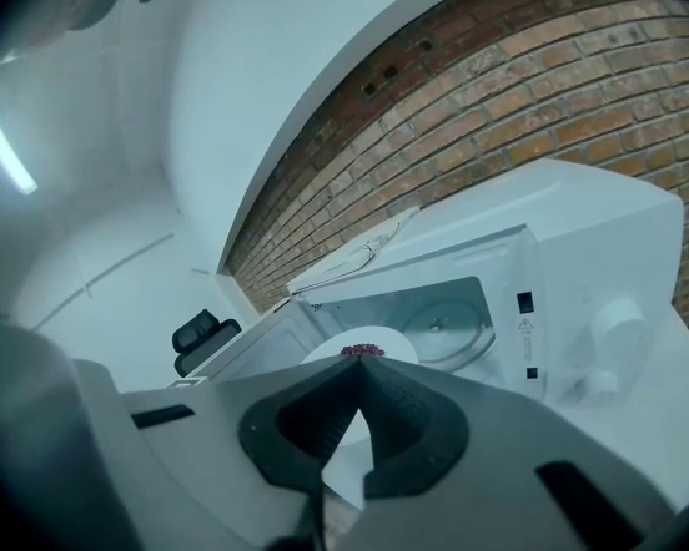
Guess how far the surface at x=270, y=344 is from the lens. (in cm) Maybe 30.3 cm.
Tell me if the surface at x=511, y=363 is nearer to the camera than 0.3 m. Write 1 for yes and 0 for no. 1
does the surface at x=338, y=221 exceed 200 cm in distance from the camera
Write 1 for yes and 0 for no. 0
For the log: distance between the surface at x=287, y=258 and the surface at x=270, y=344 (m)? roughly 0.888 m
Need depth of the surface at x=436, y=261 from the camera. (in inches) Close to 5.6 in.
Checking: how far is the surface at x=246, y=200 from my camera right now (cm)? The camera is 86.7 cm from the surface at x=246, y=200.
